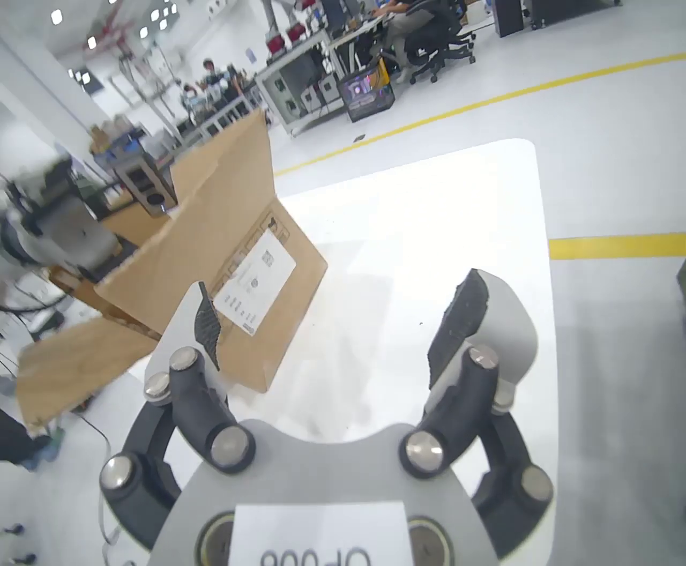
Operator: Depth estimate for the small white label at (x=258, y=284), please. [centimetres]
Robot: Roughly 35.1 cm.
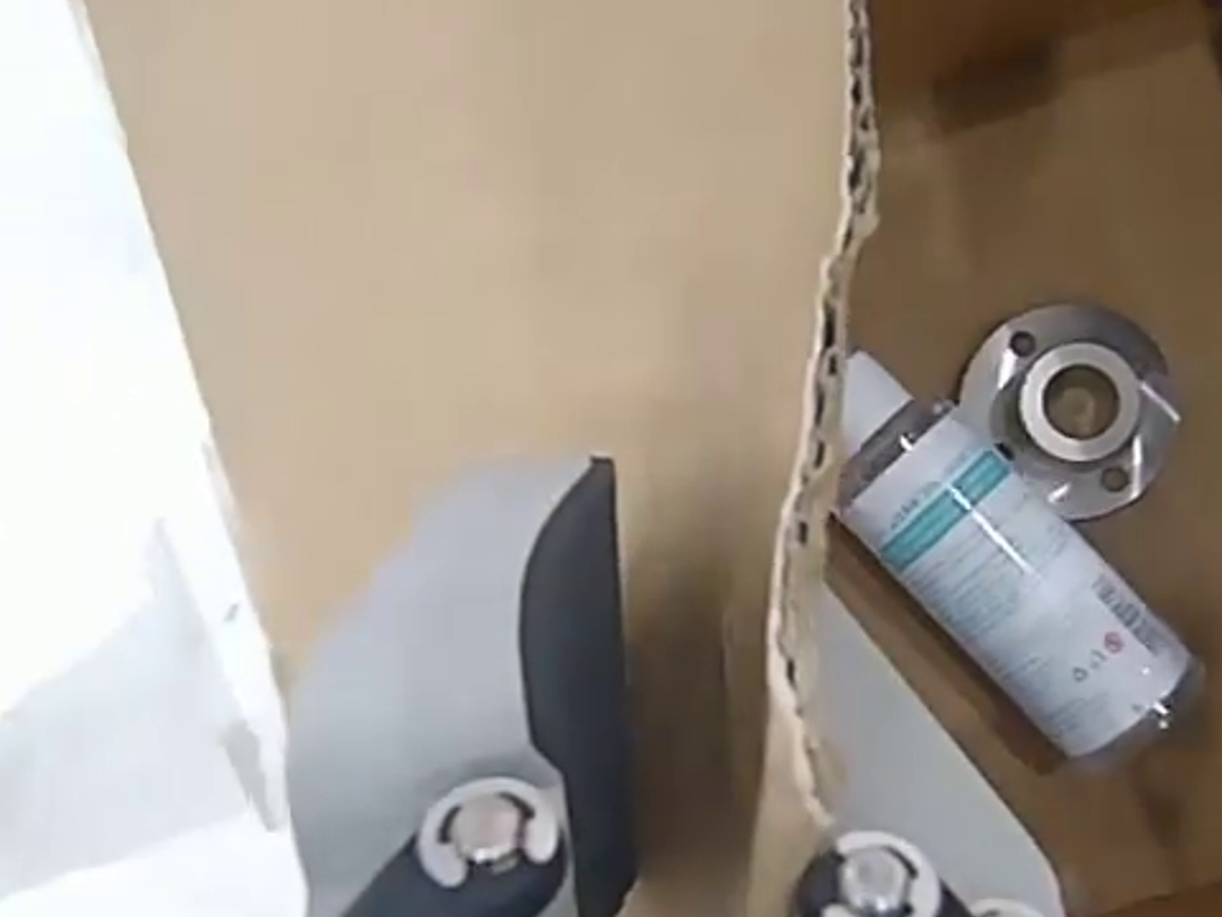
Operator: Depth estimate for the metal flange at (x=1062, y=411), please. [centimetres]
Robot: Roughly 29.8 cm.
